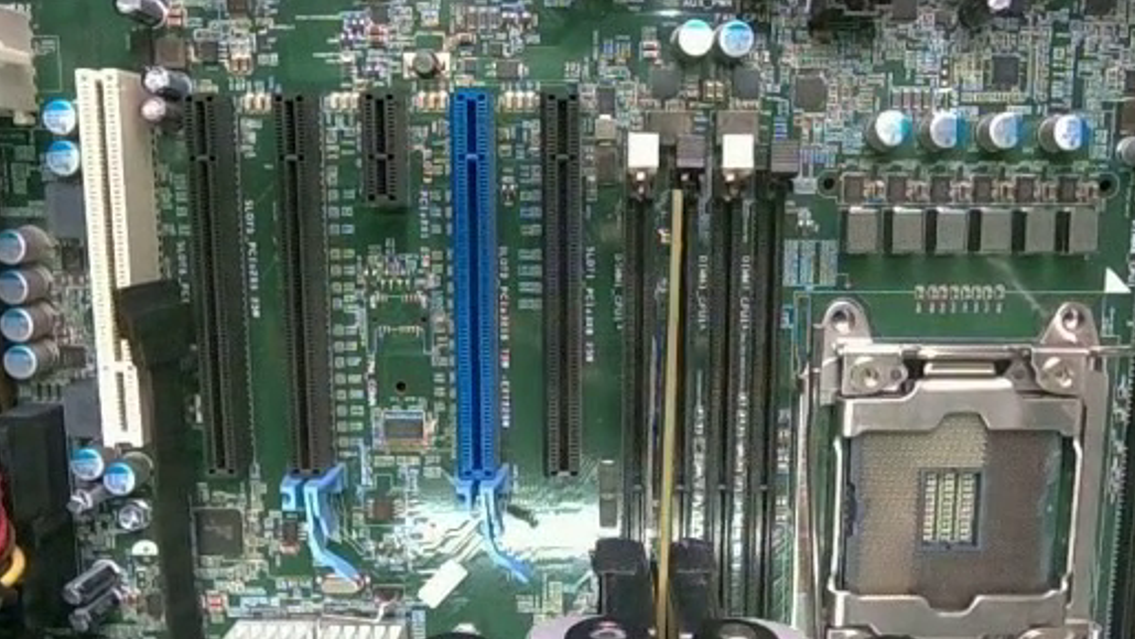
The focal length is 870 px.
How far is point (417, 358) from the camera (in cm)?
21.4
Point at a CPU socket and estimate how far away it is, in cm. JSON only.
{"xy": [968, 446], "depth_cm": 21.4}
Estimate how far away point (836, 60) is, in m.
0.20
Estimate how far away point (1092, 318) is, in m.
0.21
